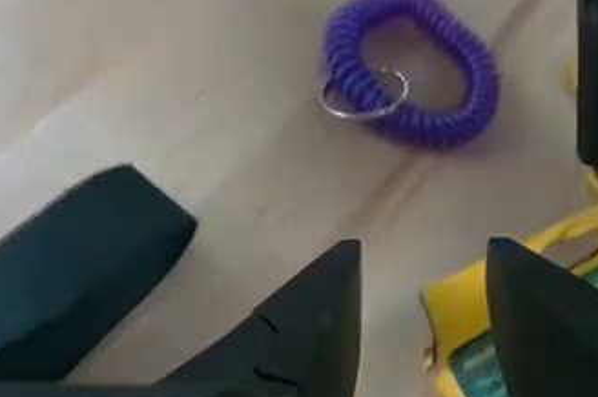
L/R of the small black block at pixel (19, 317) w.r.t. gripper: Left.
